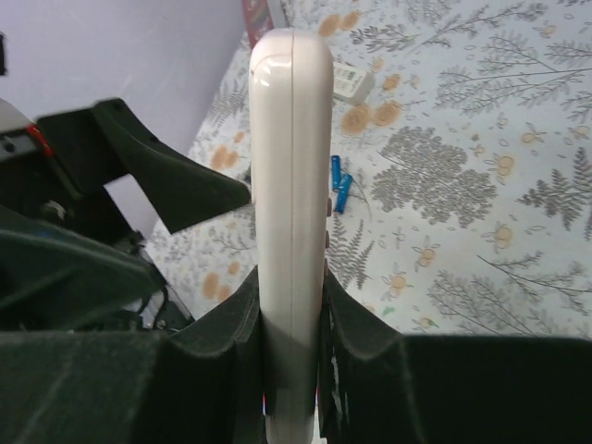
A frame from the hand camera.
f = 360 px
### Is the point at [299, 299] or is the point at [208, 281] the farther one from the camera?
point at [208, 281]

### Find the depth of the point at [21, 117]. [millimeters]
210

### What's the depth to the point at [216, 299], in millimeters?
505

